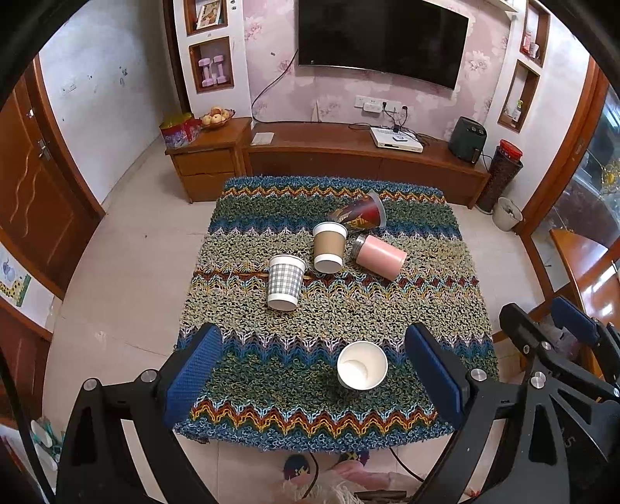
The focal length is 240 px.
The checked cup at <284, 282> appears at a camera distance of 40.5 centimetres.
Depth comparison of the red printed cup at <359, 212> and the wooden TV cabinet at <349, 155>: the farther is the wooden TV cabinet.
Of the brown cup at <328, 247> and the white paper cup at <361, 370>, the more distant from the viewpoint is the brown cup.
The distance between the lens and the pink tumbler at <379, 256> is 44.2 centimetres.
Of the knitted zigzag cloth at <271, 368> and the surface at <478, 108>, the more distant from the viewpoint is the surface at <478, 108>.
